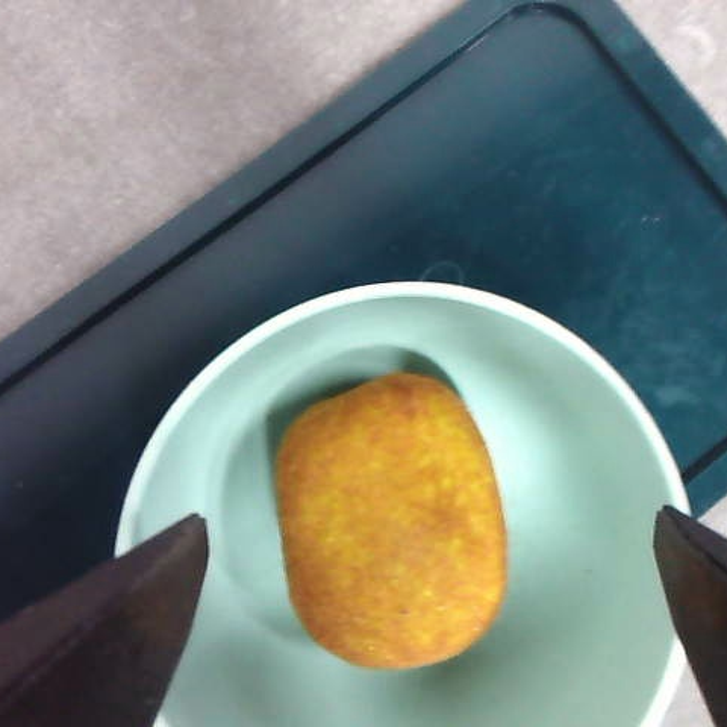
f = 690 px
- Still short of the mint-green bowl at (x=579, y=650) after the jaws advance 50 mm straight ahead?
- No
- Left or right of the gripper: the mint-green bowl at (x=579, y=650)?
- Pretty sure it's right.
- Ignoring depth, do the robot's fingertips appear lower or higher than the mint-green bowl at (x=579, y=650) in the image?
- In the image, the robot's fingertips appear higher than the mint-green bowl at (x=579, y=650).
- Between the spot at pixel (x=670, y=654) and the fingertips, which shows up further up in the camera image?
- In the camera image, the fingertips appear further up.
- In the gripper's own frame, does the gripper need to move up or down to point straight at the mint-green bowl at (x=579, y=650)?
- Shift down.
